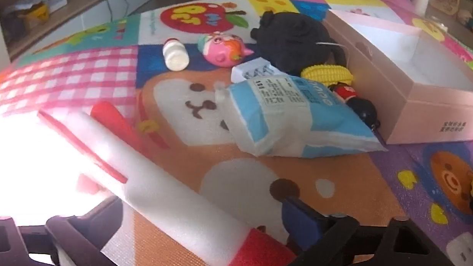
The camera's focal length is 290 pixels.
In image pixel coordinates, with x growing rightward, does the black plush toy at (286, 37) have a larger x value than the small white bottle at (175, 54)?
Yes
In a horizontally flipped copy of this photo, is the black plush toy to the right or left of the small white bottle at (175, 54)?
Left
